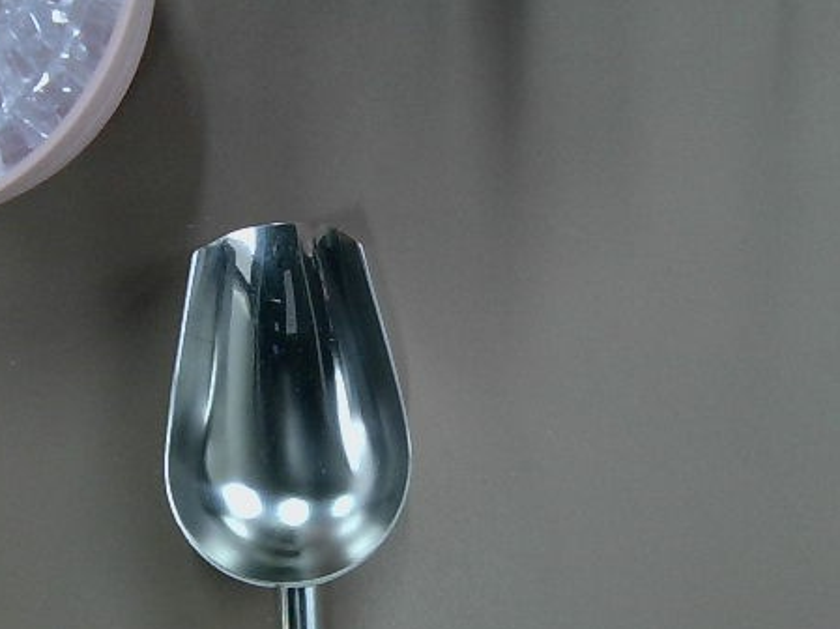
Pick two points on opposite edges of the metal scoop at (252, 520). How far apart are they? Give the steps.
Physical span ≈ 8.2 cm
Edge pixels: (174, 511), (383, 537)
Apparent span = √((383 - 174)² + (537 - 511)²) = 211 px
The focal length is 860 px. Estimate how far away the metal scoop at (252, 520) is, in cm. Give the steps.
Distance = focal length · physical span / apparent span = 860 · 8.2 / 211 = 33.4 cm
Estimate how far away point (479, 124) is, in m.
0.361
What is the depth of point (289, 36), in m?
0.361
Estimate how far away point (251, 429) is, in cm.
34.5
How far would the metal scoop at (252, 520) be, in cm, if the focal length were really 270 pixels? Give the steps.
Distance = focal length · physical span / apparent span = 270 · 8.2 / 211 = 10.5 cm
